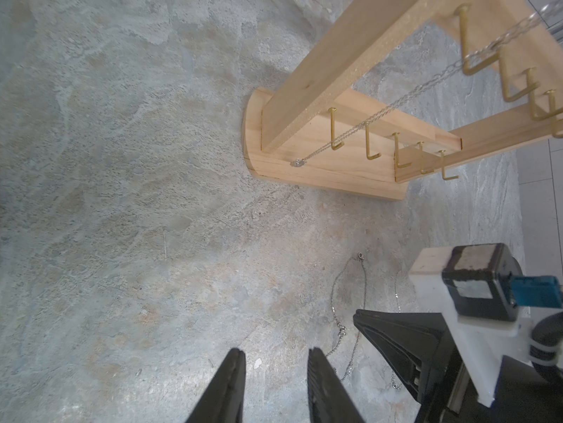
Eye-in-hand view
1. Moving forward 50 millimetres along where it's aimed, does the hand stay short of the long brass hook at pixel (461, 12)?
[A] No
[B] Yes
B
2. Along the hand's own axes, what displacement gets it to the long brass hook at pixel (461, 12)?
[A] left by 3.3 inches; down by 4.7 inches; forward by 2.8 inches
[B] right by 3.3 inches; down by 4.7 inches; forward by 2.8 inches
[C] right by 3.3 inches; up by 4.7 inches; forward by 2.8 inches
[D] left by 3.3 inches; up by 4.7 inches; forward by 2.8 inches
C
